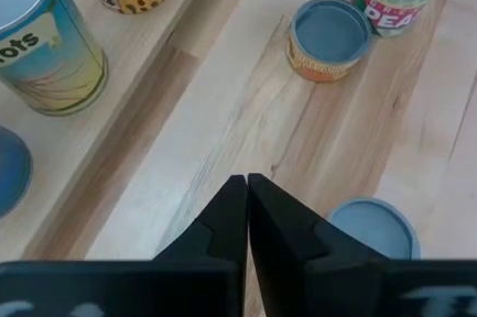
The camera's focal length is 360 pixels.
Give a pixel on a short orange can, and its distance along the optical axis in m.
(x=328, y=36), 0.295 meters
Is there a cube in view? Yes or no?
No
